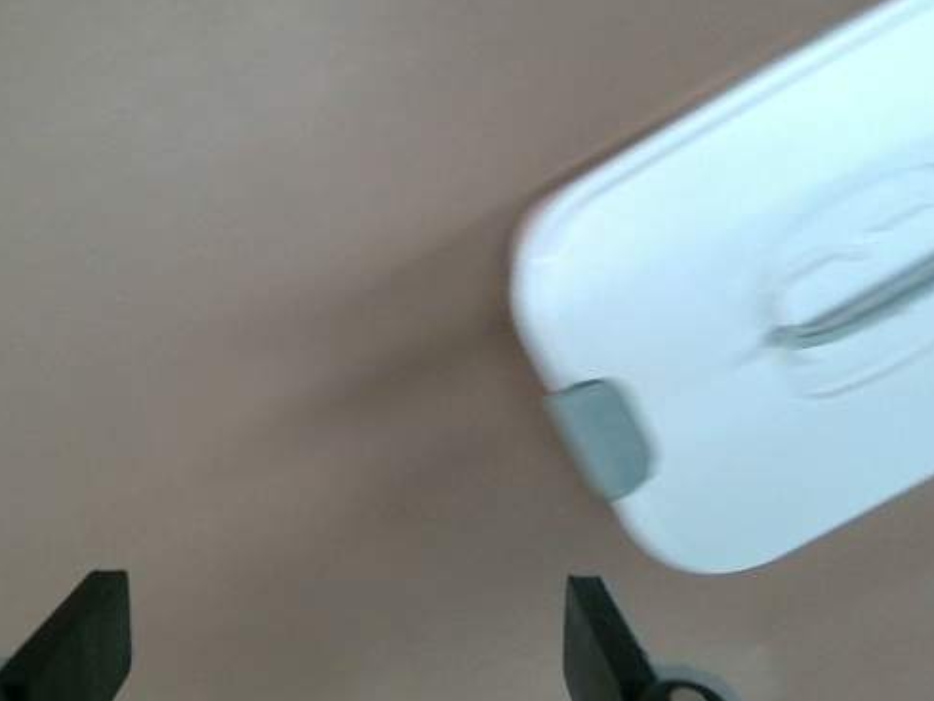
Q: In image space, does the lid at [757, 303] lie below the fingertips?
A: no
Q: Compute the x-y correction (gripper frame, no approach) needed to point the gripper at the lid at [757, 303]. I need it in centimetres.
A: right: 19.1 and up: 4.9
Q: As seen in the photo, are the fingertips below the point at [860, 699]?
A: no
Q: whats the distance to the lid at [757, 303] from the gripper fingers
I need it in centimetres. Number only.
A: 28.7
